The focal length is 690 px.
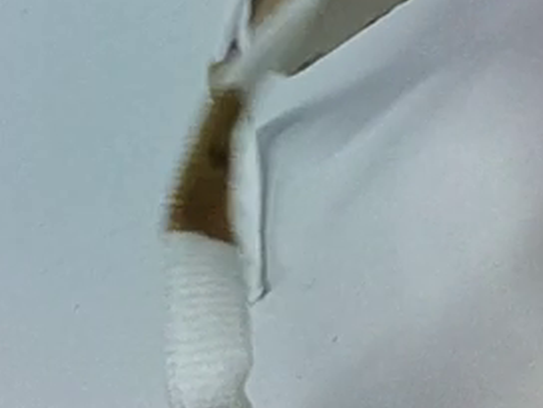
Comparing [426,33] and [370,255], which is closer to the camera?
[370,255]

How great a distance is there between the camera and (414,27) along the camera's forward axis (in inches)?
11.07

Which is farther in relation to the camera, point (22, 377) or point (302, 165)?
point (302, 165)

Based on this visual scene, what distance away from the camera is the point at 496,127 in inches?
9.86

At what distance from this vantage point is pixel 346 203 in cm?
23.8

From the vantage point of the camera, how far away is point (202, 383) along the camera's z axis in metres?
0.087

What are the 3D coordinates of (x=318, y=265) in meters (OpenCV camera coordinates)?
(0.015, 0.020, 0.226)

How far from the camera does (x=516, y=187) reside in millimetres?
236

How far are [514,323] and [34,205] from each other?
0.173 meters

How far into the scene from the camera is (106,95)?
27.2 centimetres

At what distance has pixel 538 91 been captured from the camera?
0.258 meters

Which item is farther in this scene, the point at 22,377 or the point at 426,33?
the point at 426,33

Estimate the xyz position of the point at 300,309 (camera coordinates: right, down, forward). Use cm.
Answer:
(0.9, 3.4, 21.9)

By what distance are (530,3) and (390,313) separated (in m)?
0.161

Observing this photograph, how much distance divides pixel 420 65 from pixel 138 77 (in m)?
0.116

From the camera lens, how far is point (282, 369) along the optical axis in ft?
0.682

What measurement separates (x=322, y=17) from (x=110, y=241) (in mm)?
115
